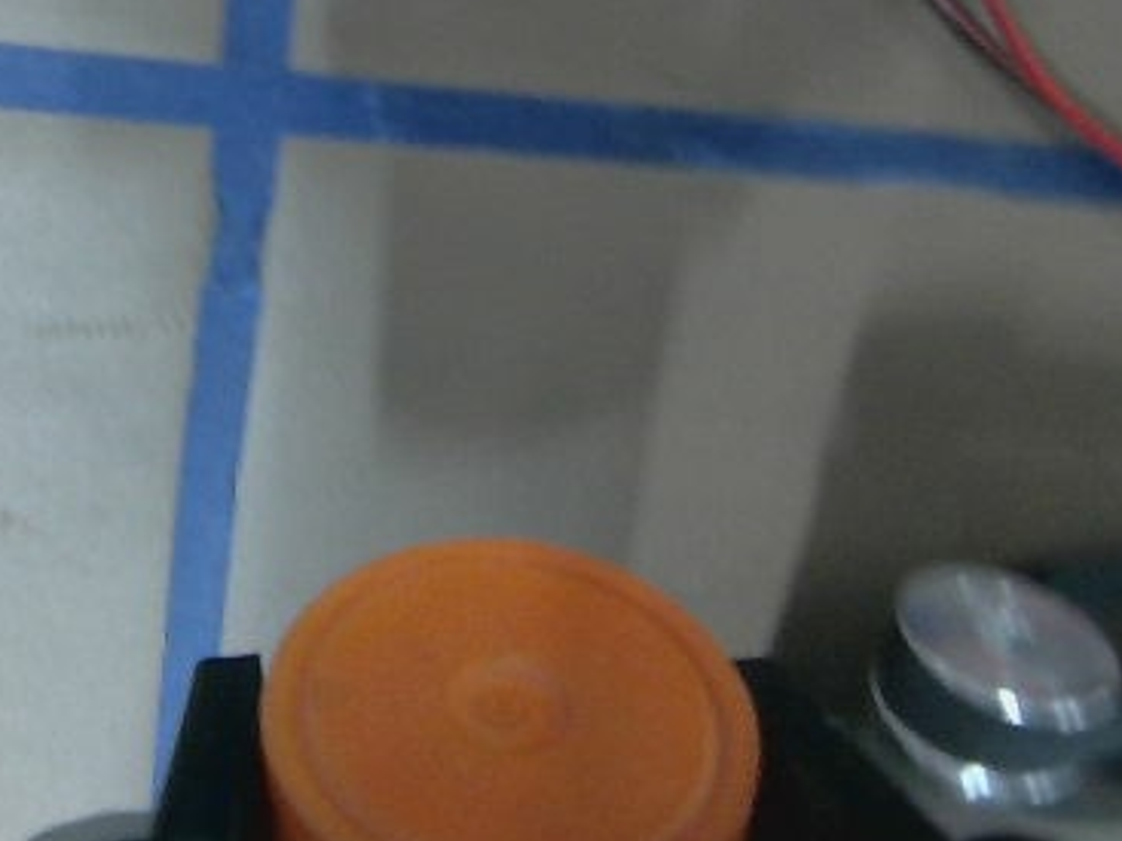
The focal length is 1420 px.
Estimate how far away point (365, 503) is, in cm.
24.1
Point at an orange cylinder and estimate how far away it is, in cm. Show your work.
Pixel: (509, 744)
Edge pixels: (264, 746), (756, 746)
Size in the image = 756 - 264 = 492 px
Real size: about 4.5 cm
Distance = focal length * real size / size in the image = 1420 * 4.5 / 492 = 13.0 cm
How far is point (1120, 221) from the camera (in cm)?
23.0
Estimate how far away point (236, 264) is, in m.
0.219
